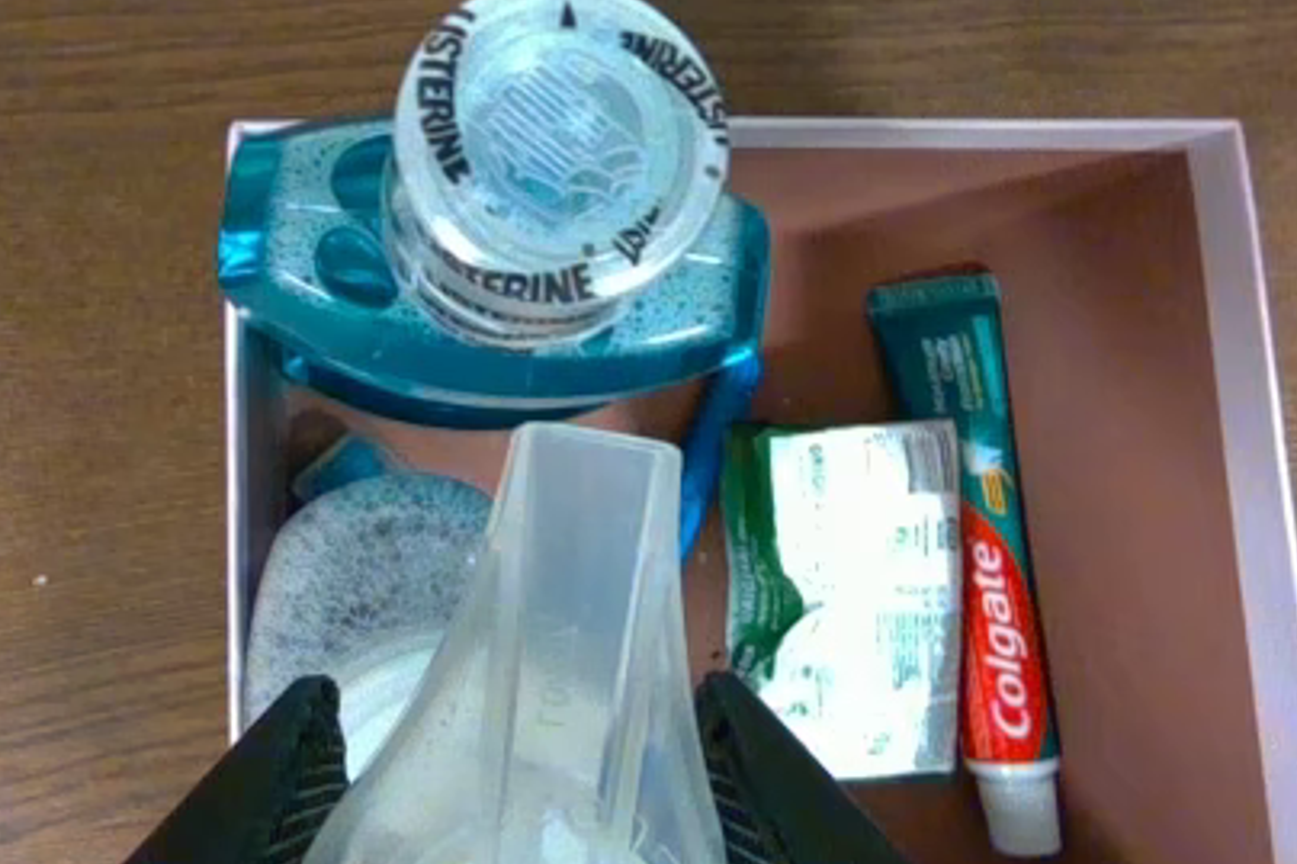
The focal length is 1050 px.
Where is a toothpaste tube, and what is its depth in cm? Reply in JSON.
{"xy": [929, 313], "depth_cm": 27.6}
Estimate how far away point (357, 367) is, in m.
0.14
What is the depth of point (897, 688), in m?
0.24
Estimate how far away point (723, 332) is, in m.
0.14
